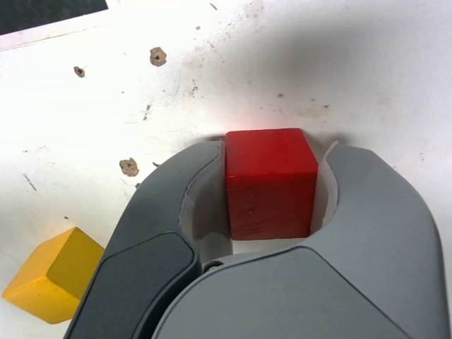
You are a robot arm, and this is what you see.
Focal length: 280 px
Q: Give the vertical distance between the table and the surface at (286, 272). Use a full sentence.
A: The surface at (286, 272) is 95 mm above the table.
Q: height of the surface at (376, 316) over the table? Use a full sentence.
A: Measured up from the table, the surface at (376, 316) is at 105 mm.
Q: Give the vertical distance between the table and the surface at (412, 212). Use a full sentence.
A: Measured up from the table, the surface at (412, 212) is at 80 mm.
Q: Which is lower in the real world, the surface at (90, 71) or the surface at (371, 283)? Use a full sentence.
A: Of the surface at (90, 71) and the surface at (371, 283), the surface at (90, 71) is lower.
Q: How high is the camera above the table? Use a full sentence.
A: The camera is 132 mm above the table.
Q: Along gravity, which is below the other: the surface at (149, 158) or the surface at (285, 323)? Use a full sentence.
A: The one that's lower is the surface at (149, 158).
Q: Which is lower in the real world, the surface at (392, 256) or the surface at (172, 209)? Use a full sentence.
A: The one that's lower is the surface at (172, 209).
